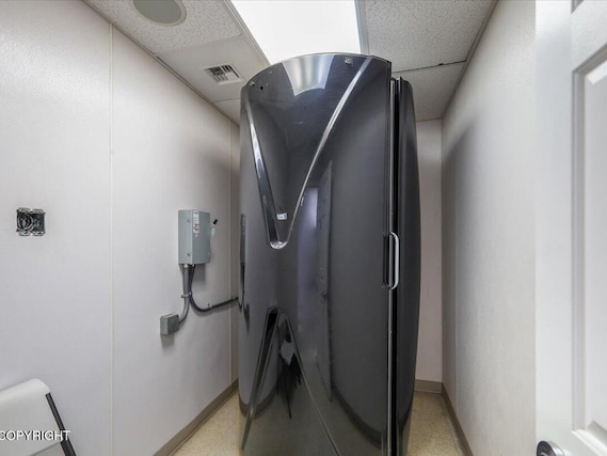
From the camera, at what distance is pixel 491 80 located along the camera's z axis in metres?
1.39

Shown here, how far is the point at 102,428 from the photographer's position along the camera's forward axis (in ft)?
4.29

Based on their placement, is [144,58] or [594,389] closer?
[594,389]

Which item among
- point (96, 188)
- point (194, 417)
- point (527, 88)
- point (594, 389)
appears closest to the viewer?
point (594, 389)

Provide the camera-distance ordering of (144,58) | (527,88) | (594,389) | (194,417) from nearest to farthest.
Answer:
1. (594,389)
2. (527,88)
3. (144,58)
4. (194,417)

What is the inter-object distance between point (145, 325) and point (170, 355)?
31cm

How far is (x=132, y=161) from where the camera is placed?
5.01 ft

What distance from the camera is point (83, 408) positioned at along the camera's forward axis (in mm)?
1220

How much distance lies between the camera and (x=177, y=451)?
1.76 metres

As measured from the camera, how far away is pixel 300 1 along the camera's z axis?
1.41 m

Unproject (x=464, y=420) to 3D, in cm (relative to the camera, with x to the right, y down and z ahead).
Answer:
(100, 120, 180)

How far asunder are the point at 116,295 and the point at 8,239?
0.54 metres

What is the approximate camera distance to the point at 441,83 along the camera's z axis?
2044 millimetres

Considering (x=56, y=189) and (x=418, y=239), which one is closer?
(x=56, y=189)

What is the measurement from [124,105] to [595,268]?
75.0 inches

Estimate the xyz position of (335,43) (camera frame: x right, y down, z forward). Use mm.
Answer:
(191, -1127, 1733)

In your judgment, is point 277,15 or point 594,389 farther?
point 277,15

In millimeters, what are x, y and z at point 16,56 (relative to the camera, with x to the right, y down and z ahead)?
(-1073, -641, 1018)

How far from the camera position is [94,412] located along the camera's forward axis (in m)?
1.27

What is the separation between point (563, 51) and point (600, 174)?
10.4 inches

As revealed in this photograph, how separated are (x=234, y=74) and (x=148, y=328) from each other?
1693 millimetres

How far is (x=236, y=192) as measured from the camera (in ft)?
8.46

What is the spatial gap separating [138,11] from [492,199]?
6.27 ft
